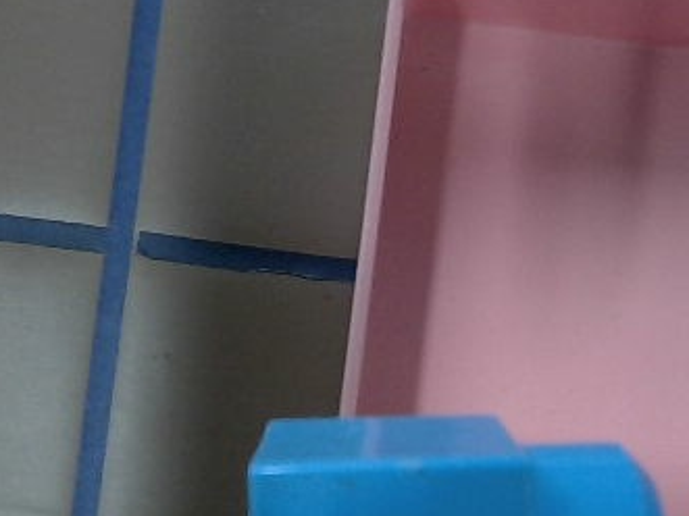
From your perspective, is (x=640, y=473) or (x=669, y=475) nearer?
(x=640, y=473)

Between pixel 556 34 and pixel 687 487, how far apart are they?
19.3 cm

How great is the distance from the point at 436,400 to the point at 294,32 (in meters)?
0.154

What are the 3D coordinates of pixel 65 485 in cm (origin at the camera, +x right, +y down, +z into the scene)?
(-10.9, 8.9, 38.3)

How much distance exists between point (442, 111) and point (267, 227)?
81 millimetres

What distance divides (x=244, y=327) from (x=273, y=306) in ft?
0.046

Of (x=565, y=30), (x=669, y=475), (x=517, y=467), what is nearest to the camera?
(x=517, y=467)

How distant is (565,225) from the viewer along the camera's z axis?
14.95 inches

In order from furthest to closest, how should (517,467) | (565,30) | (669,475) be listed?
(669,475)
(565,30)
(517,467)

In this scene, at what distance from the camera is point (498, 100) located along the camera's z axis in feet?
1.226

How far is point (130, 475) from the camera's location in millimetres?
384

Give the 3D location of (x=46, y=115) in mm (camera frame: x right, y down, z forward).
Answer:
(-112, -54, 369)

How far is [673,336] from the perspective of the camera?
38.7 cm

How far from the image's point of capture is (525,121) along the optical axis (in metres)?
0.375

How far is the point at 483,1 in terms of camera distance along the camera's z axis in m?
0.340

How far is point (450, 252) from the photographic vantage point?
14.87 inches

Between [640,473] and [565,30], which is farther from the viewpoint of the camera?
[565,30]

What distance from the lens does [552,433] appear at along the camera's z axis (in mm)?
388

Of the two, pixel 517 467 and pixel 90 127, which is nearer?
pixel 517 467

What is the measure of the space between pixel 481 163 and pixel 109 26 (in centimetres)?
15.1

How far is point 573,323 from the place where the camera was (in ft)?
1.260

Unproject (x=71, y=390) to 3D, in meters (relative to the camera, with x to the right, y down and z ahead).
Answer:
(-0.105, 0.051, 0.380)
